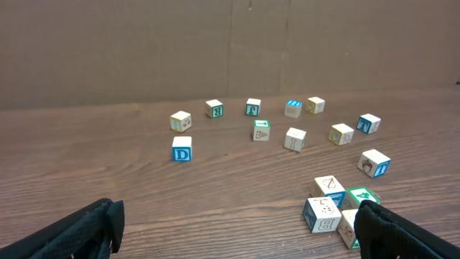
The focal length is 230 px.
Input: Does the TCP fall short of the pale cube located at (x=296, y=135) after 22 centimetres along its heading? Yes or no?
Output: yes
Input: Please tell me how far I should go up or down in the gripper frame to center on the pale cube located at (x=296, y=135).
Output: down: 12.0 centimetres
